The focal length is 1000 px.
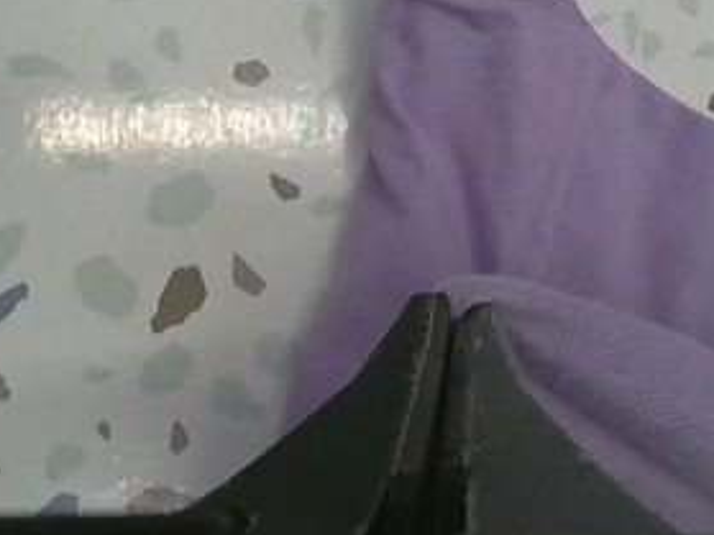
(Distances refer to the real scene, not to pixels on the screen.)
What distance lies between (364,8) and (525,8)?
0.050m

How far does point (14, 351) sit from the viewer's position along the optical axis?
0.283m

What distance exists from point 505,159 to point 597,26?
2.96 inches

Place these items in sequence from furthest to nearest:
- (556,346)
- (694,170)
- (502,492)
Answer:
(694,170) → (556,346) → (502,492)

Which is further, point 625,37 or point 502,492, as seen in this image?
point 625,37

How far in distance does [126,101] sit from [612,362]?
0.586 ft

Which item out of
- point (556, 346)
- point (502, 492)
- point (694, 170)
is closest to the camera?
point (502, 492)

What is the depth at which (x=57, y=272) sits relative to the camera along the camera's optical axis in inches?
11.22

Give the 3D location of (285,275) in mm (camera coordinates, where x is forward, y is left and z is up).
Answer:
(304, 20, -2)

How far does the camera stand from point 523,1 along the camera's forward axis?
30.8 cm

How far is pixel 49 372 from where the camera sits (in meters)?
0.286

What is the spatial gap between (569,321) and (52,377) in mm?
174

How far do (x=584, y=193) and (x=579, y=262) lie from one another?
0.077 ft

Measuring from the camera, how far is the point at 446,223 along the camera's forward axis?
30.3 cm

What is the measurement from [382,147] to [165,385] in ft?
0.300

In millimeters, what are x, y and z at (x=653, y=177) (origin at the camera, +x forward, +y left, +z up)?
(321, -99, 29)

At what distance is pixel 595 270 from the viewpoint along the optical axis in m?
0.321

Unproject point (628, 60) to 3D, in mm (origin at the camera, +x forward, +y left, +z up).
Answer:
(339, -96, 73)

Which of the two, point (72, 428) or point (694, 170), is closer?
point (72, 428)

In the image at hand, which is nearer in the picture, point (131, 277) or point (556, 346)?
point (556, 346)

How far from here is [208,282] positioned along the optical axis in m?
0.297

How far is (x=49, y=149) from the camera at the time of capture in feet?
0.929

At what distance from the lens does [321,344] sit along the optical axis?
1.005 ft
